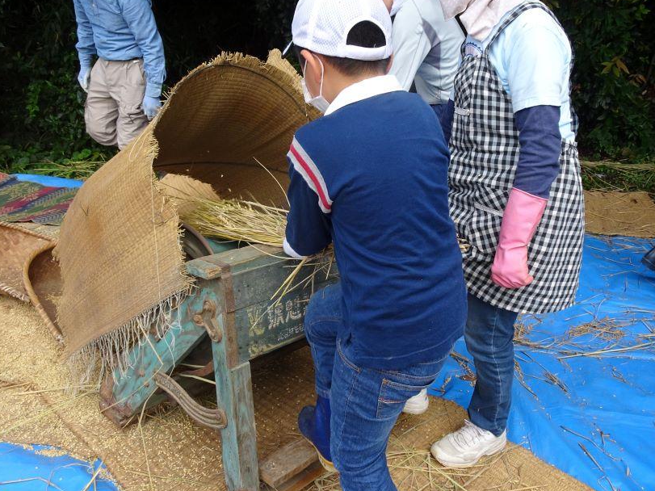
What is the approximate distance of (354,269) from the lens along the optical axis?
4.87 feet

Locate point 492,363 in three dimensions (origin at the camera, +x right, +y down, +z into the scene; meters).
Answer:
(0.58, 0.41, 2.15)

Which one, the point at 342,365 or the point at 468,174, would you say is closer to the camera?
the point at 342,365

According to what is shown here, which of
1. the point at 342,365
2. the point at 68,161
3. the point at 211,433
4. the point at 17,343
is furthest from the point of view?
the point at 68,161

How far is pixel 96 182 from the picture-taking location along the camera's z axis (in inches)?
88.3

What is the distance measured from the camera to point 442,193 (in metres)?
1.48

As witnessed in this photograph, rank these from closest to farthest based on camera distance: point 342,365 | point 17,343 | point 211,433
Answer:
point 342,365, point 211,433, point 17,343

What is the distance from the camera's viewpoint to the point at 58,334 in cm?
284

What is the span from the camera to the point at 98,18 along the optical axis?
441 centimetres

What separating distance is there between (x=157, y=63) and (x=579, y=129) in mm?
4685

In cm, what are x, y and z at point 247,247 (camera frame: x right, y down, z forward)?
(-26, 1, 199)

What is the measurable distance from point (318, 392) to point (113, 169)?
1026 mm

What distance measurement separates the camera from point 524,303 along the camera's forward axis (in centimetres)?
198

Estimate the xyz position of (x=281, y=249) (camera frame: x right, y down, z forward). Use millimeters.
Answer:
(-147, 14, 1985)

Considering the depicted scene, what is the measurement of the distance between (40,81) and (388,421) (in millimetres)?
5896

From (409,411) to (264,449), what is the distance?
0.62 meters

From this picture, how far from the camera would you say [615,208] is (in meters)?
4.99

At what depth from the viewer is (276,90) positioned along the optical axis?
2323 millimetres

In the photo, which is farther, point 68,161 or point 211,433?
point 68,161

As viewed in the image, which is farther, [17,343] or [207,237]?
[17,343]

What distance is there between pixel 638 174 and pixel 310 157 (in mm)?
5357

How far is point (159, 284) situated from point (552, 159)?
3.98 ft

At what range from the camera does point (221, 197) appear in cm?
287
